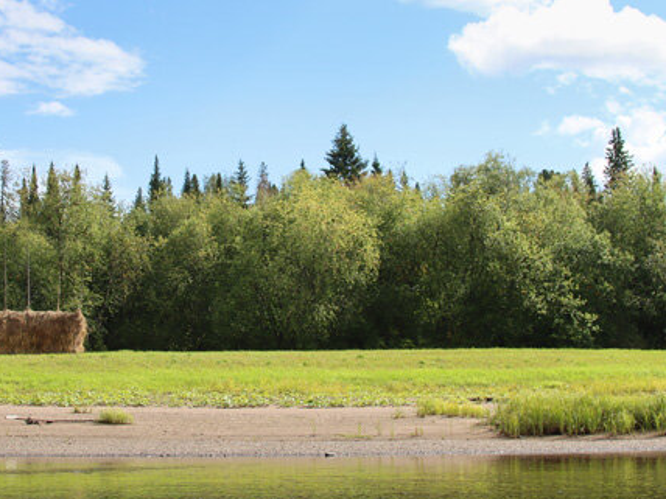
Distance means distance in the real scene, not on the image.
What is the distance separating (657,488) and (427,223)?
57497 millimetres

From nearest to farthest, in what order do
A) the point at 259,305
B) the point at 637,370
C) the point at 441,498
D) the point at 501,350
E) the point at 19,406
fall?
1. the point at 441,498
2. the point at 19,406
3. the point at 637,370
4. the point at 501,350
5. the point at 259,305

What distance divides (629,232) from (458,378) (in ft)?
146

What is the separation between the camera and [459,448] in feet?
83.9

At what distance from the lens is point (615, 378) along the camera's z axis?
124ft

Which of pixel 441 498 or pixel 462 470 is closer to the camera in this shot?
pixel 441 498

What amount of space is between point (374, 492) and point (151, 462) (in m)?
6.73

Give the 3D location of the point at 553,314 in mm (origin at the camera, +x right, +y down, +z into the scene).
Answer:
(14720, 4377, 70817)

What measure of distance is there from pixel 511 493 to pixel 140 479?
7.24m

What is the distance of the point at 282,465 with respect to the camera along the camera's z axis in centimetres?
2299

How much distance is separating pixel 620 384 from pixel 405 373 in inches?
312

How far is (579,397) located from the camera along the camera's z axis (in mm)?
29365

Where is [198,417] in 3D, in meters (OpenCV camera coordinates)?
(-3.90, 4.84, 29.36)

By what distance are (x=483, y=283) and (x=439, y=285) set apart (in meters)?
3.05

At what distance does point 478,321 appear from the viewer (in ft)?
239

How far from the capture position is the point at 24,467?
2227 cm

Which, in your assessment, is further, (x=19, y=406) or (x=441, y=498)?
(x=19, y=406)

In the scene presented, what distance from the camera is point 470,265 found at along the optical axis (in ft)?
243

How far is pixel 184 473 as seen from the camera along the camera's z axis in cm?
2157

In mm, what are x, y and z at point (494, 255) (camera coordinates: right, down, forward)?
(11171, 408, 73027)

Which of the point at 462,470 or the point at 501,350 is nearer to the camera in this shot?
the point at 462,470

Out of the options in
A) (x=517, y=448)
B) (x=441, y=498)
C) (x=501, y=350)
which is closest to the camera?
(x=441, y=498)

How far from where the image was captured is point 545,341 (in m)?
70.6
